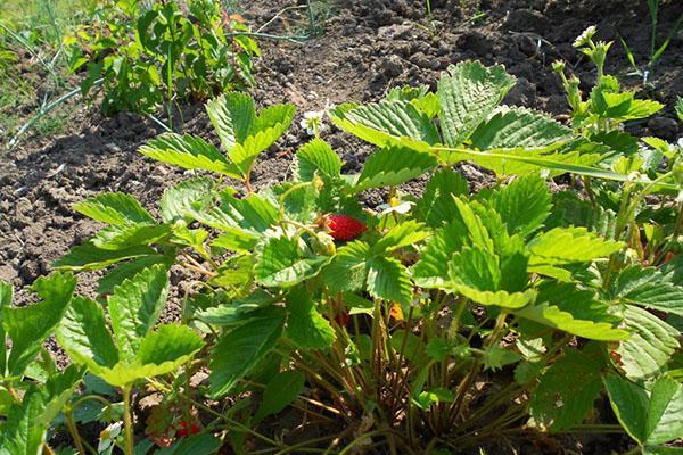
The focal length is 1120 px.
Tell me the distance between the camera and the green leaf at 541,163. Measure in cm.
84.3 centimetres
